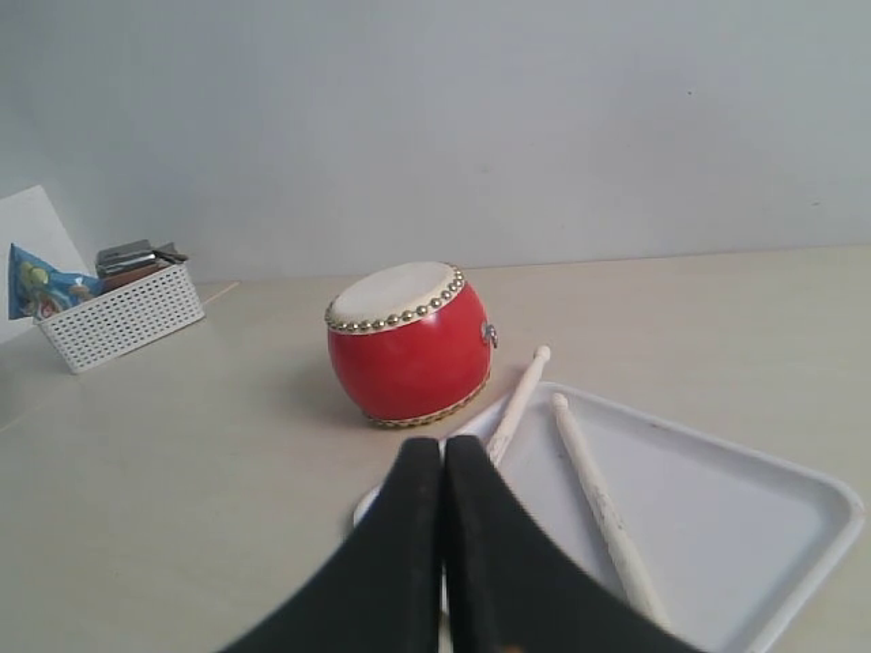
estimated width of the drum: 13.5 cm
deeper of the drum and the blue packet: the blue packet
